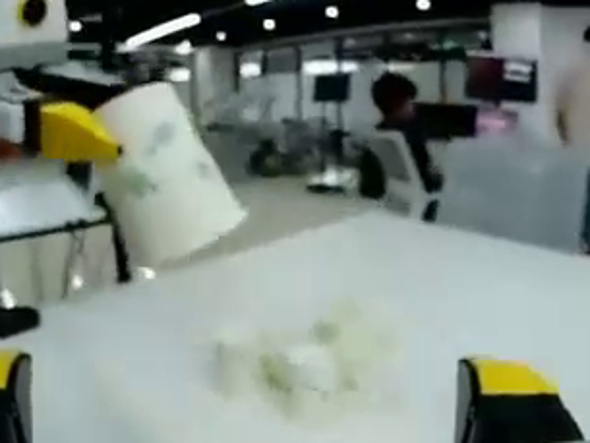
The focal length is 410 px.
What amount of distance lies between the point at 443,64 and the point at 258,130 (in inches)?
114.23

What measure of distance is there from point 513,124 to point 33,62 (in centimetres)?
315.6

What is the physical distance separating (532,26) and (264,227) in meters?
4.063

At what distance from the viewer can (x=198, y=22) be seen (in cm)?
534.0

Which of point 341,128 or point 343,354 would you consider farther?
point 341,128

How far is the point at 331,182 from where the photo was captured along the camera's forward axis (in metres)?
5.257

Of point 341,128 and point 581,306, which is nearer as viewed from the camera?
point 581,306

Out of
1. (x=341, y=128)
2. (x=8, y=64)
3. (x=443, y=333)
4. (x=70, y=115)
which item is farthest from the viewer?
(x=341, y=128)

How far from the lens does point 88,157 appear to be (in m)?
0.177

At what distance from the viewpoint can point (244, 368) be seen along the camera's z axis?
0.455 metres

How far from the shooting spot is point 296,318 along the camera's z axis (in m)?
0.664

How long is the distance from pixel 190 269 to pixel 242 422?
46.2cm

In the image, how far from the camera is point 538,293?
2.351ft

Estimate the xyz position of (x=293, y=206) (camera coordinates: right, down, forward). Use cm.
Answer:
(-2.0, -17.3, 461.5)

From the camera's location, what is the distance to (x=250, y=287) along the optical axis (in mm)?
772

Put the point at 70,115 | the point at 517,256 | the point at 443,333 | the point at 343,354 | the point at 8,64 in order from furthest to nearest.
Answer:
the point at 517,256 → the point at 443,333 → the point at 343,354 → the point at 8,64 → the point at 70,115

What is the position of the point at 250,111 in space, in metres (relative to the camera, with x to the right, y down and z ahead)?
(-0.637, -1.616, 5.852)

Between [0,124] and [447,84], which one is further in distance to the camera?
[447,84]

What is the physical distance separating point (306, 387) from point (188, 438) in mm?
137

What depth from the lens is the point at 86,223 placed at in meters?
0.641

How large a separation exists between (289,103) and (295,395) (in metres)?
5.719

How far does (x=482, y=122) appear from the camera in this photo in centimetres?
282.4

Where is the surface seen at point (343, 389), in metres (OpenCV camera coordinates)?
(0.057, 0.185, 0.424)
